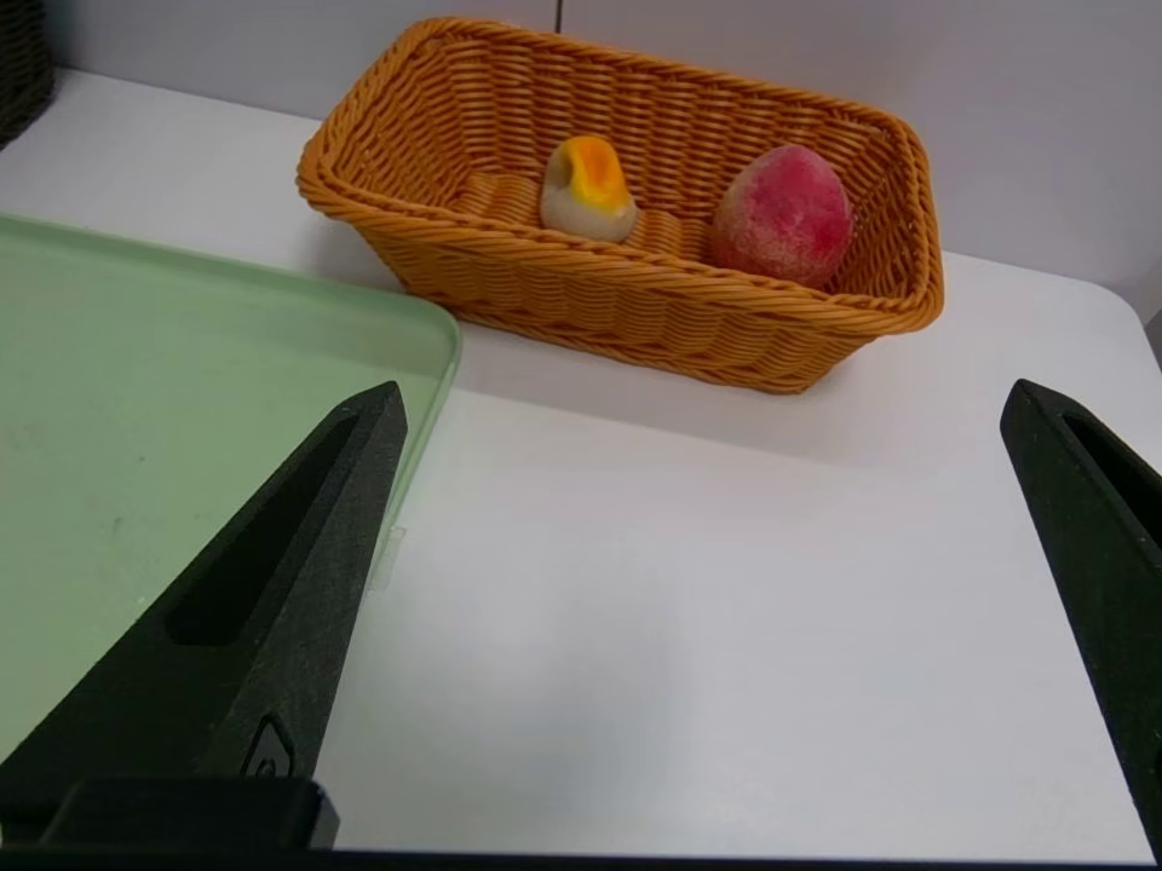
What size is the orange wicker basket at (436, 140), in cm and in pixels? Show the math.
Physical size: about 29.3 cm
Edges: (315, 136), (940, 277)
Size in the image = sqrt((940 - 315)^2 + (277 - 136)^2) = 641 px
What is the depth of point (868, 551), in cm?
36.0
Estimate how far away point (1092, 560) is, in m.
0.09
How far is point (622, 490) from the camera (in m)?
0.36
